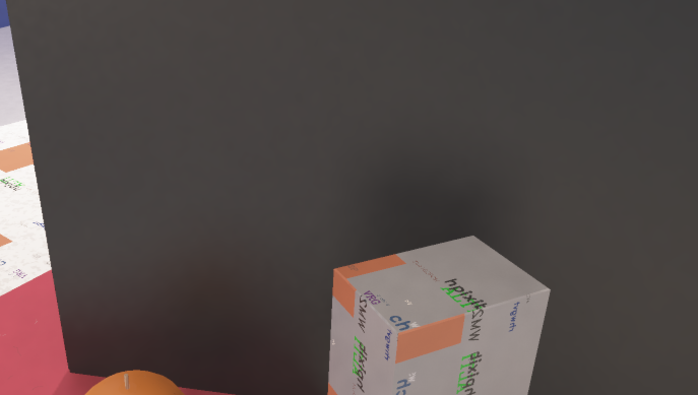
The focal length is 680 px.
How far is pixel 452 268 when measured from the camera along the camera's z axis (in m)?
0.365

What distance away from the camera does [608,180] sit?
1.319ft

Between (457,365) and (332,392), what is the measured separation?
3.36 inches

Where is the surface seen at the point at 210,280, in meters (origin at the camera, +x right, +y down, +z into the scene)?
(-0.096, 0.058, 0.465)

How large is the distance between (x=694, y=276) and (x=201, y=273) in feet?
1.035

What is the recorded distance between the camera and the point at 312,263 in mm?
449

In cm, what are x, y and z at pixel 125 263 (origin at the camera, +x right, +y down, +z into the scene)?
(-15.7, 4.6, 46.7)

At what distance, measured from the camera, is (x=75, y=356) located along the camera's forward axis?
0.510m

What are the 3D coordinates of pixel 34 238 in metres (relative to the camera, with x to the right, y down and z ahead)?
(-0.334, 0.043, 0.702)

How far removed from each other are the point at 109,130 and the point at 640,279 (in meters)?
0.346

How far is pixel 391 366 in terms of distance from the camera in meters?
0.320

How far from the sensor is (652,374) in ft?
1.495

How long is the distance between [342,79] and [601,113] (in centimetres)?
14.7

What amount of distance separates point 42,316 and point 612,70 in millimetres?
492

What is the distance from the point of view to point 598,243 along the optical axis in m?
0.420

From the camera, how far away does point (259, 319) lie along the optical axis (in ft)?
1.555

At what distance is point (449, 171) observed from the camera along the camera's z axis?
41.1 centimetres
